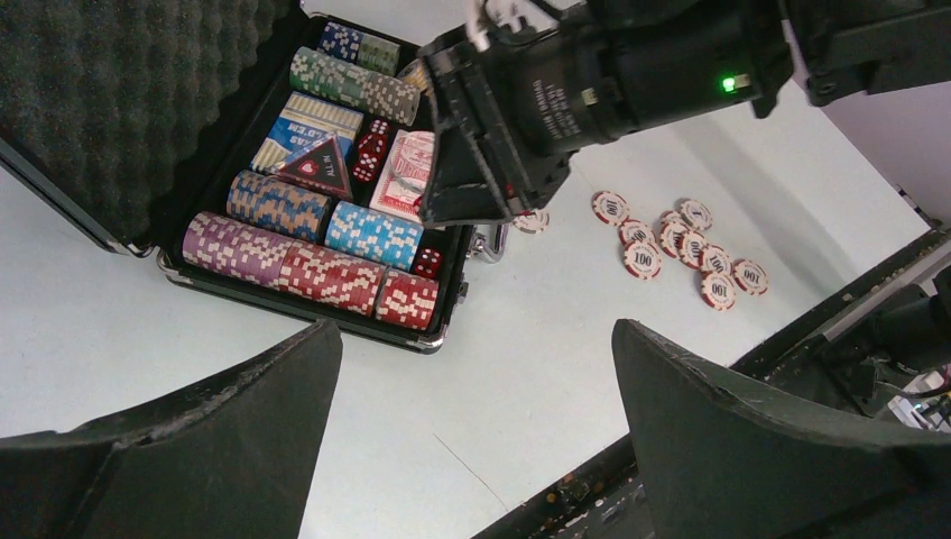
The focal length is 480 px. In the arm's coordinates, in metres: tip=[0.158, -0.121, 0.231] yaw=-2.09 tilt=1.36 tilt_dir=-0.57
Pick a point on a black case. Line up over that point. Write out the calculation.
Black case: at (232, 137)
Where the gripper would land: (400, 435)
Error right in the image ≈ -0.149 m
Error up in the image ≈ 0.213 m
Image right, in the arm's axes = (cos(yaw), sin(yaw)) = (cos(-2.09), sin(-2.09)) = (-0.496, -0.868)
Image up, in the arm's axes = (-sin(yaw), cos(yaw)) = (0.868, -0.496)
Move = error right · image right + error up · image up = -0.149 · (-0.496, -0.868) + 0.213 · (0.868, -0.496) = (0.259, 0.024) m
New position = tip + move = (0.158, -0.121) + (0.259, 0.024) = (0.417, -0.097) m
Length of the move = √(0.259² + 0.024²) = 0.260 m
Lined up already (within 0.02 m)? 0.260 ≥ 0.02, so no
